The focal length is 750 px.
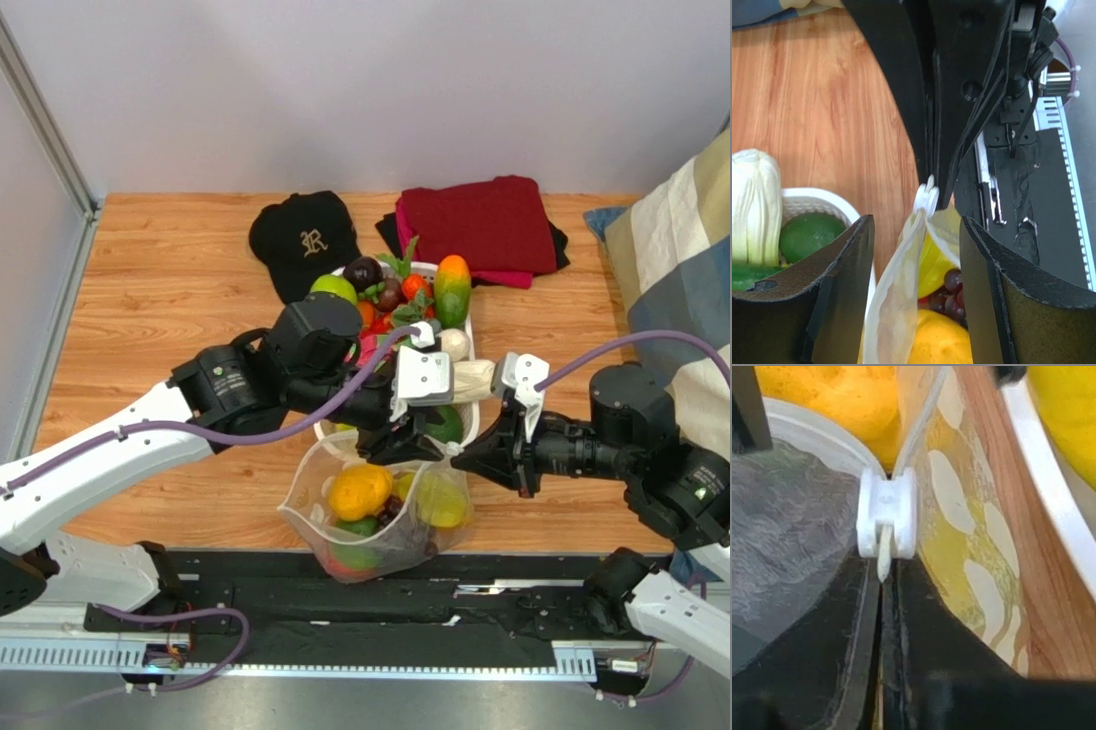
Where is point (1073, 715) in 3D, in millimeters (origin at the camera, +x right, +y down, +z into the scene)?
(7, 7, 34)

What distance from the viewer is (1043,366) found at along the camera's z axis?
0.30m

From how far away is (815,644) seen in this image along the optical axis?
9.6cm

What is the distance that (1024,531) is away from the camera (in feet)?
1.31

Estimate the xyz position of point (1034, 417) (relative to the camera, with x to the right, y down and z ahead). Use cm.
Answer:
(5.2, -5.7, 32.2)

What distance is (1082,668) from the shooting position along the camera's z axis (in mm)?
379

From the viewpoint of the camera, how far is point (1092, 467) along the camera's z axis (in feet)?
1.11

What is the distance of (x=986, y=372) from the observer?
16.88 inches

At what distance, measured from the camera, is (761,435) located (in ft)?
0.40

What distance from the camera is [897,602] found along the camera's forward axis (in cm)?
11.3

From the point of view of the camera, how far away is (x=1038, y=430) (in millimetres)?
321
